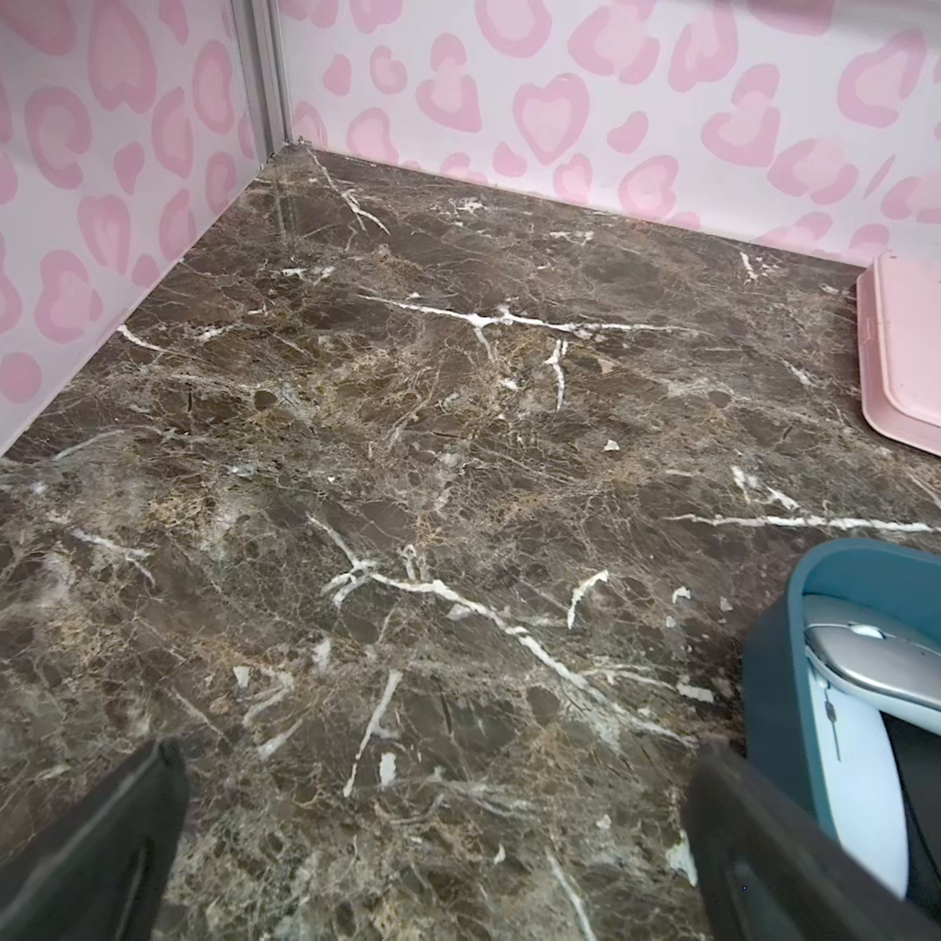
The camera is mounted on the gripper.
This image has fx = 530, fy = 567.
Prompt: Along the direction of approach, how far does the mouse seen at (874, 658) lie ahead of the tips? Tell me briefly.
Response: 11.1 cm from the fingertips.

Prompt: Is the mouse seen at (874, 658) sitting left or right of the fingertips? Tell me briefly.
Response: I'd say right.

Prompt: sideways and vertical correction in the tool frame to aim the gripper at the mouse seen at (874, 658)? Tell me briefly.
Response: Shift 19.8 cm right and 8.8 cm down.

